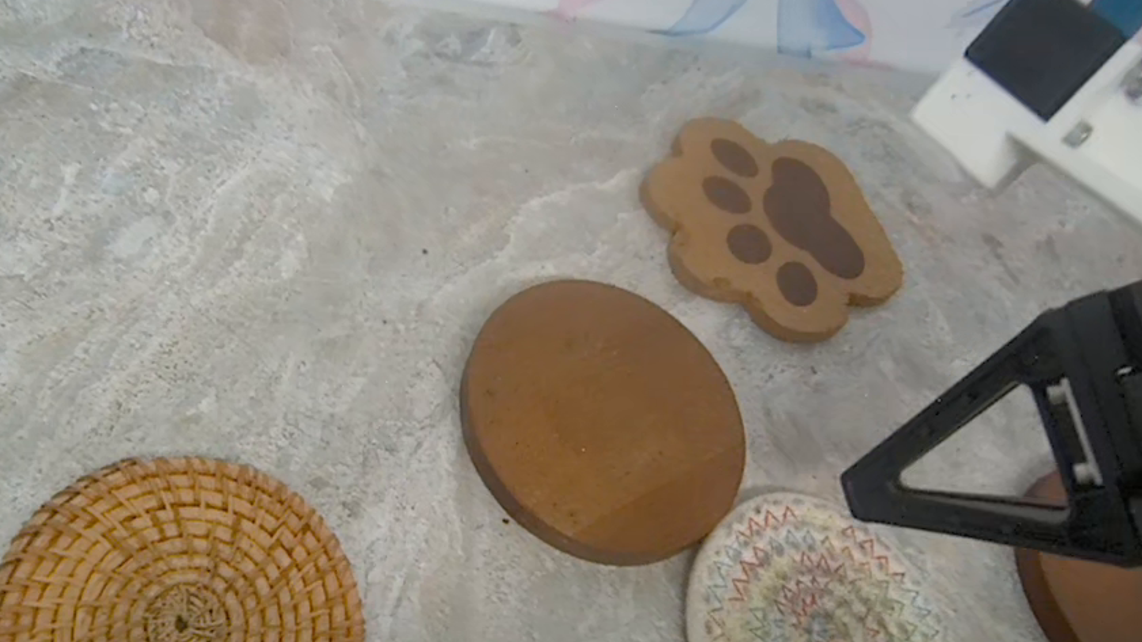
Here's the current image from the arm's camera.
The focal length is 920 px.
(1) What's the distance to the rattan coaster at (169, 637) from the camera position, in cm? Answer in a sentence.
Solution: The distance between the lens and the rattan coaster at (169, 637) is 26.1 centimeters.
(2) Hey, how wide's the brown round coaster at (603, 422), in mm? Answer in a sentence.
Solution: In reality, the brown round coaster at (603, 422) is 107 millimeters wide.
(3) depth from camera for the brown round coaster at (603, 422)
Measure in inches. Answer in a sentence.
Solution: The depth of the brown round coaster at (603, 422) is 13.1 inches.
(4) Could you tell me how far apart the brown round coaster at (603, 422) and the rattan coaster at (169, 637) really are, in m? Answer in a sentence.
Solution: A straight line from the brown round coaster at (603, 422) to the rattan coaster at (169, 637) would be 0.164 meters long.
